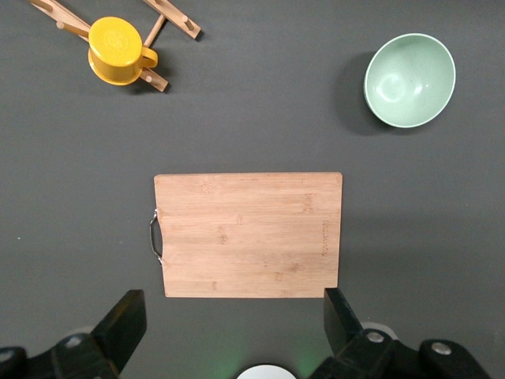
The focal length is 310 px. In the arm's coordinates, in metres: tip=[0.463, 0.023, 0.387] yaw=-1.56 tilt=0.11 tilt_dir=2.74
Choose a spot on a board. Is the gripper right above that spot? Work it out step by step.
Board: pixel (248, 234)
Going straight down, the gripper lands at: (258, 187)
Gap right in the image ≈ -0.021 m
Gap up in the image ≈ -0.087 m
Image right, in the arm's axes = (cos(yaw), sin(yaw)) = (cos(-1.56), sin(-1.56)) = (0.011, -1.000)
Image up, in the arm's axes = (-sin(yaw), cos(yaw)) = (1.000, 0.011)
Move = gap right × image right + gap up × image up = -0.021 × (0.011, -1.000) + (-0.087) × (1.000, 0.011) = (-0.087, 0.020) m
Goal = tip + move = (0.463, 0.023) + (-0.087, 0.020) = (0.376, 0.043) m
Distance to move = √((-0.087)² + 0.020²) = 0.089 m
Lined up (within 0.02 m)? 0.089 ≥ 0.02, so no
